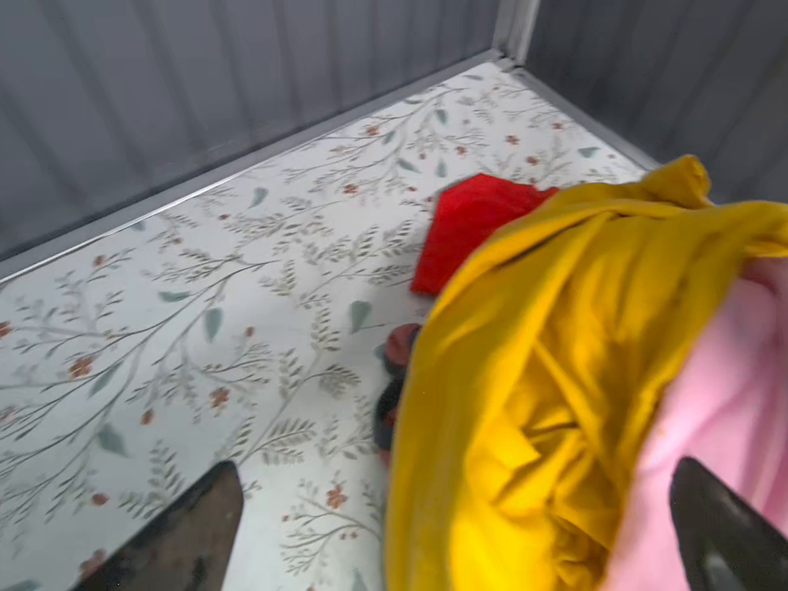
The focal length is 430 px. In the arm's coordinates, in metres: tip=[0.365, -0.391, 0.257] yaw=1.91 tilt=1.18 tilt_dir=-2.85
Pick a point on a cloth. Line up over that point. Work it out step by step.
Cloth: at (567, 318)
Going straight down, the gripper lands at: (418, 565)
Offset right in the image ≈ 0.077 m
Offset up in the image ≈ 0.102 m
Image right, in the arm's axes = (cos(yaw), sin(yaw)) = (cos(1.91), sin(1.91)) = (-0.333, 0.943)
Image up, in the arm's axes = (-sin(yaw), cos(yaw)) = (-0.943, -0.333)
Move = offset right * image right + offset up * image up = 0.077 * (-0.333, 0.943) + 0.102 * (-0.943, -0.333) = (-0.122, 0.039) m
New position = tip + move = (0.365, -0.391) + (-0.122, 0.039) = (0.243, -0.352) m
Distance to move = sqrt((-0.122)^2 + 0.039^2) = 0.128 m
Lined up to begin with (within 0.02 m)? 0.128 >= 0.02, so no
